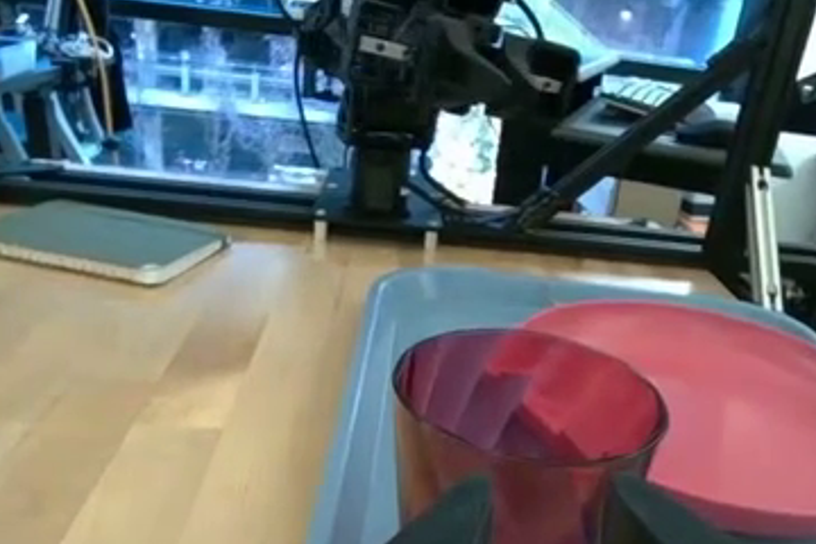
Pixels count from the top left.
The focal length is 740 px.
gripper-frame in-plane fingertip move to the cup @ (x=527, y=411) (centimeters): right: 1, then down: 6
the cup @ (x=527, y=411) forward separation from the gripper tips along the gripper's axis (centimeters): 17
